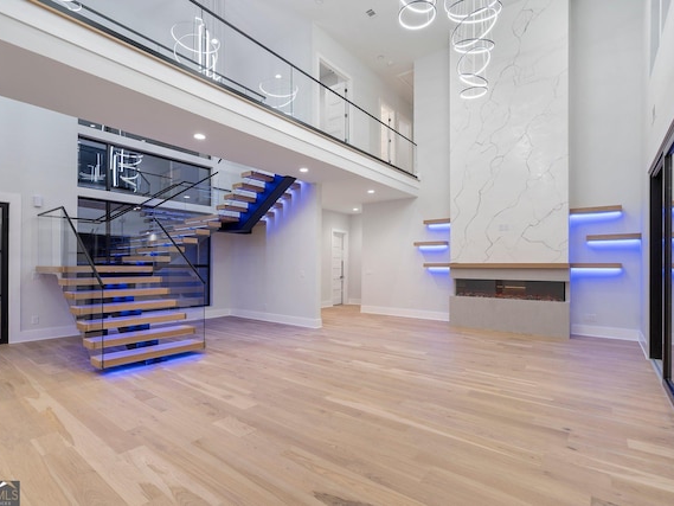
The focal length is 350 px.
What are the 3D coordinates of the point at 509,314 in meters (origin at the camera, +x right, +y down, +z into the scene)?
(3.37, 1.21, 6.95)

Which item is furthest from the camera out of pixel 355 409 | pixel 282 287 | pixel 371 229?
pixel 371 229

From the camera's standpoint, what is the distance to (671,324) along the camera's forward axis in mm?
3716

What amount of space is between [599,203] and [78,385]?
28.4 ft

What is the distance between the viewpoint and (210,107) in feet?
13.6

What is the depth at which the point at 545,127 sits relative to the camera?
684 centimetres

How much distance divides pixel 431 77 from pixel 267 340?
24.3ft

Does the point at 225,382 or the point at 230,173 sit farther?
the point at 230,173

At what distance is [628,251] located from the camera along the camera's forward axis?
643cm

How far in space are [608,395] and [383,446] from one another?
2.66 m

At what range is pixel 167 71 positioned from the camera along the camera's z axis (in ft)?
12.1

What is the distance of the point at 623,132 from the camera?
6.51 meters

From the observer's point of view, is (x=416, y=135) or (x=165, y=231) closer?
(x=165, y=231)

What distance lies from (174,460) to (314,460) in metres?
0.95

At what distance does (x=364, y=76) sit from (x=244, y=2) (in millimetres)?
3506

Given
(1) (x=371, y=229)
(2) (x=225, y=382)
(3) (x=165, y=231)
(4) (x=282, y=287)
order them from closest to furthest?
(2) (x=225, y=382) < (3) (x=165, y=231) < (4) (x=282, y=287) < (1) (x=371, y=229)

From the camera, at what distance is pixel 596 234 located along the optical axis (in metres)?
6.68

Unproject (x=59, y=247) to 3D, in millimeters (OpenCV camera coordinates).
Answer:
(-5017, -106, 6080)

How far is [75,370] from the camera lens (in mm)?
4254

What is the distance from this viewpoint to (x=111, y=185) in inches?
278

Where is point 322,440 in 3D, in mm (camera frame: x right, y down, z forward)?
(-113, 1415, 2624)

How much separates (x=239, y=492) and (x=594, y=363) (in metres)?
4.91
